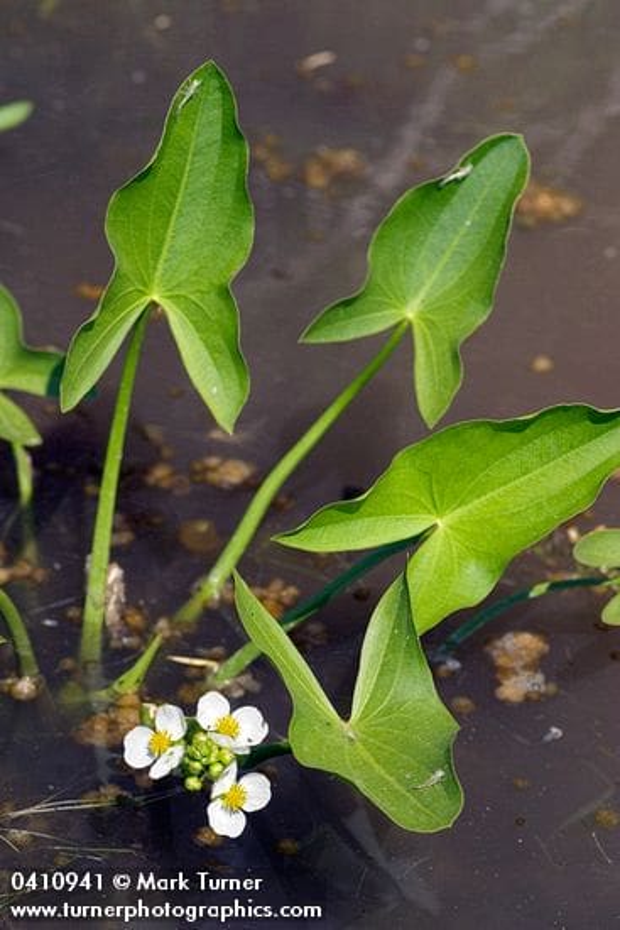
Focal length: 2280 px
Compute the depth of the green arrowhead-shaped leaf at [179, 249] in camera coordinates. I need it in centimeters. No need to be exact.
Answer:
~82 cm
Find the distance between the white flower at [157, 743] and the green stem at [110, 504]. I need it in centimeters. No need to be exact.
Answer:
~11 cm
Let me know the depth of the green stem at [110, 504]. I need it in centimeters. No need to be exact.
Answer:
~85 cm
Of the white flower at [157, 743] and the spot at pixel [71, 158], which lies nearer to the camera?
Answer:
the white flower at [157, 743]
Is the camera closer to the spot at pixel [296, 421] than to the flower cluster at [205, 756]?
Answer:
no
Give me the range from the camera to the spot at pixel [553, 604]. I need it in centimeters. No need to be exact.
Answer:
~91 cm
